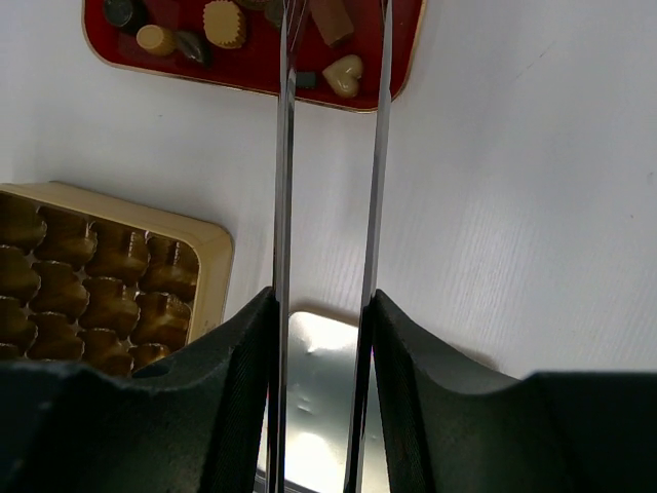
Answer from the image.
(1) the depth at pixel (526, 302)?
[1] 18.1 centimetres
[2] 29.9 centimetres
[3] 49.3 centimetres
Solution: [2]
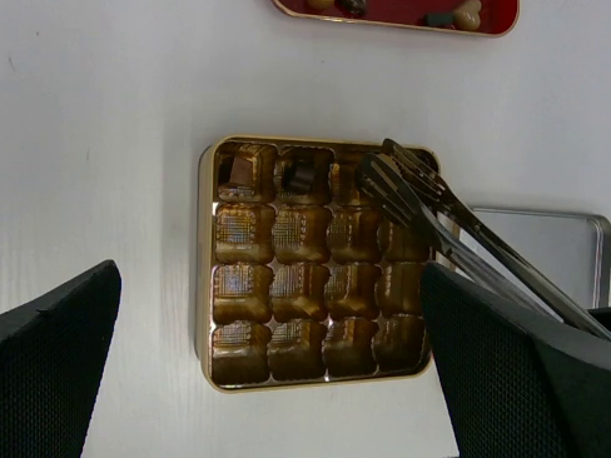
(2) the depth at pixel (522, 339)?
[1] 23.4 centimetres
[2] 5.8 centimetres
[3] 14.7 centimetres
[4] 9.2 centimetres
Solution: [4]
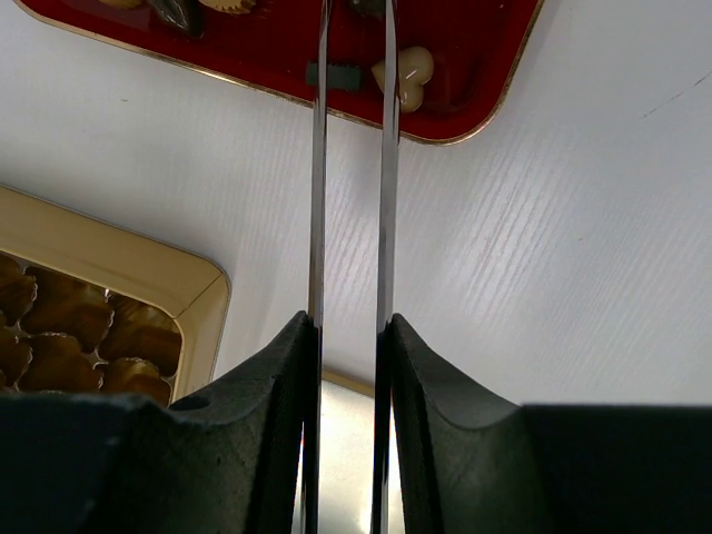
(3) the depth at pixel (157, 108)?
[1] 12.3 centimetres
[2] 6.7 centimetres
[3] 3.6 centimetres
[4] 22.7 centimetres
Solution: [4]
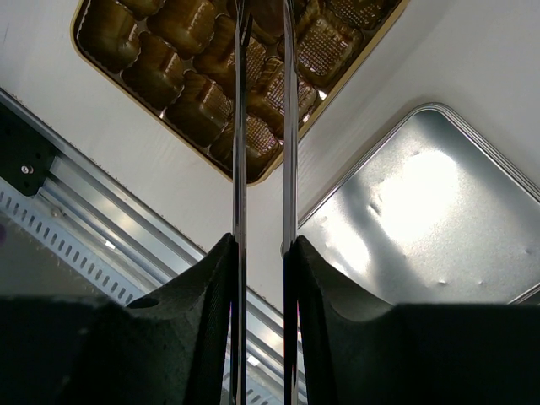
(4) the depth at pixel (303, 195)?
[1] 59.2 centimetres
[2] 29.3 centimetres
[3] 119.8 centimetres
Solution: [2]
